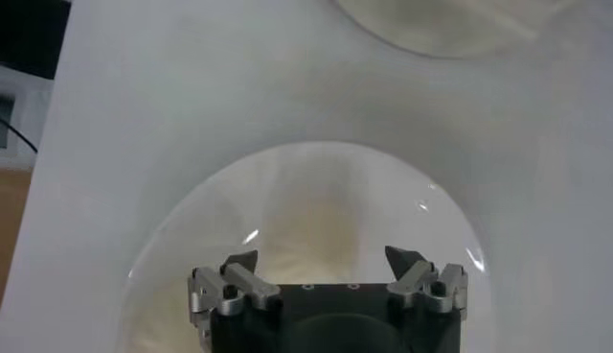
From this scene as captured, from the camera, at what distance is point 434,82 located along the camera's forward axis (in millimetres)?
297

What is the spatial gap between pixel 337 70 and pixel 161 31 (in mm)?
146

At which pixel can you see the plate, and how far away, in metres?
(192, 230), 0.237 metres

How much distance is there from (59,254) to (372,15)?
12.15 inches

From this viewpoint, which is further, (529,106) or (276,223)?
(529,106)

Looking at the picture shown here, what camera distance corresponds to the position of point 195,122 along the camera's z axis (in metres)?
0.253

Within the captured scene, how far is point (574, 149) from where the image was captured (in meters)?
0.330

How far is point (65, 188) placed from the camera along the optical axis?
0.767 feet

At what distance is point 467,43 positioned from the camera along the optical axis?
29.7 cm

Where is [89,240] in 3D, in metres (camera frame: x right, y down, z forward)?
(-0.166, 0.045, 0.237)

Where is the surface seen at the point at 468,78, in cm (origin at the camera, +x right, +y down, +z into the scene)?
(15.3, -9.8, 30.5)

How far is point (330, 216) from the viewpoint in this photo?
26.8cm

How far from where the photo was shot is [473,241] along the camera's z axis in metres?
0.277

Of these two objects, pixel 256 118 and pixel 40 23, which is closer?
pixel 256 118

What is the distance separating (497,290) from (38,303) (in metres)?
0.391

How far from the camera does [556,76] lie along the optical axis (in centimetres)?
32.6

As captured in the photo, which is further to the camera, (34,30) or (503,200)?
(34,30)

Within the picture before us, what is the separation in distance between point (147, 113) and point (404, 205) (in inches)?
8.75
